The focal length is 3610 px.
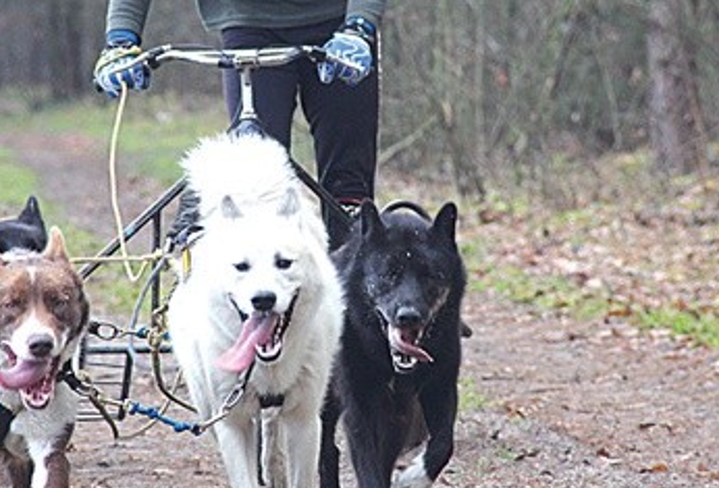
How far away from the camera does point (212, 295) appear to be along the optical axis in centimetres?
1030

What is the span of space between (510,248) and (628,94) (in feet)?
38.5

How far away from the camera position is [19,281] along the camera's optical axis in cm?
962

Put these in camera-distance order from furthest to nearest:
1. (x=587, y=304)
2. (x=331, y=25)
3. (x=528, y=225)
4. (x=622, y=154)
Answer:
1. (x=622, y=154)
2. (x=528, y=225)
3. (x=587, y=304)
4. (x=331, y=25)

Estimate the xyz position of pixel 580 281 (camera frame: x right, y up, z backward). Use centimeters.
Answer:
(146, -25, -2378)

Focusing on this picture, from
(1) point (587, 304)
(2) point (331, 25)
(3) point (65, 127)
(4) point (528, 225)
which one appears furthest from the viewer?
(3) point (65, 127)

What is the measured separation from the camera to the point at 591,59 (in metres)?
37.4

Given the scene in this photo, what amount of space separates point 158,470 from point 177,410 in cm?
285

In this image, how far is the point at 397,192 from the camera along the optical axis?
3478 centimetres

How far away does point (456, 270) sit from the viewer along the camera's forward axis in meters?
11.7

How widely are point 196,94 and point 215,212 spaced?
5350cm

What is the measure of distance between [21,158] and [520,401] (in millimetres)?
31742

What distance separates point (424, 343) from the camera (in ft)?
37.7

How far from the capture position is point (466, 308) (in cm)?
2278

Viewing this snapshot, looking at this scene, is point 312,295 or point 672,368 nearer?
point 312,295

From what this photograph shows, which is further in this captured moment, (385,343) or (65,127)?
(65,127)

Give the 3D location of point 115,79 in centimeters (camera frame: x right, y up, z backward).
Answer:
(-79, 53, -1162)

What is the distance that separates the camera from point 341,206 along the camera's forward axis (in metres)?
12.7

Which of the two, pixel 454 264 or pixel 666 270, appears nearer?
pixel 454 264

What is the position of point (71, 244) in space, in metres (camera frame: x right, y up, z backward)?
(-2.17, 0.00, -27.12)

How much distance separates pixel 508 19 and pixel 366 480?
24.1 metres

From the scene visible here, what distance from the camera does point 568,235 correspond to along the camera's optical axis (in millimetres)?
27960

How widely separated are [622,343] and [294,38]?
720 centimetres
